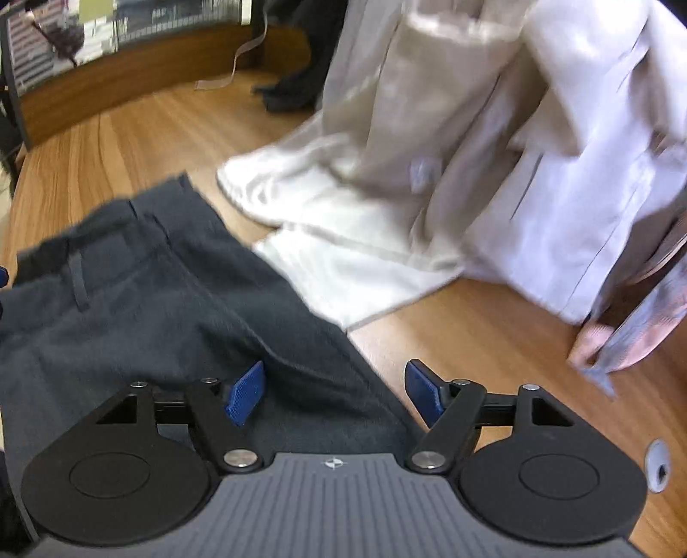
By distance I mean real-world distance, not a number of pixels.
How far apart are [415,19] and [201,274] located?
0.852 feet

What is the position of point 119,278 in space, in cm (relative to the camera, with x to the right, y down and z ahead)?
(-16.1, -1.1, 20.6)

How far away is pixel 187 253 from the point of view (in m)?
0.214

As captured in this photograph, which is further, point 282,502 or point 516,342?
point 516,342

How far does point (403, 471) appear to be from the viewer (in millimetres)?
53

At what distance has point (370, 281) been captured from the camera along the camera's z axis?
0.247 meters

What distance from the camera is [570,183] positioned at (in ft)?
0.649

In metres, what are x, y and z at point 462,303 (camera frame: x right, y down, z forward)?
(0.104, 0.008, 0.248)

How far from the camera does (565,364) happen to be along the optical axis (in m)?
0.218

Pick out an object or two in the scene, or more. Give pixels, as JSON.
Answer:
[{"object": "pinkish patterned cloth", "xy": [636, 326]}, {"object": "round grommet", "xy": [659, 466]}]

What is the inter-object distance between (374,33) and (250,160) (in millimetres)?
205

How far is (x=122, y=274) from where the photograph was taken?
0.683 ft

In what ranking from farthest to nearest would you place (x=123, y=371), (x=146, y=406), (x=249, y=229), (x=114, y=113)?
(x=114, y=113)
(x=249, y=229)
(x=123, y=371)
(x=146, y=406)

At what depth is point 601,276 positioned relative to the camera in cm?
23.0

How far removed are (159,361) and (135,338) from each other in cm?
2.7

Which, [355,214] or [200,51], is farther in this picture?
[200,51]

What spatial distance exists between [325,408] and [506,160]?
0.268 m

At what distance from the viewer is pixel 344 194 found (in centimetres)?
30.6
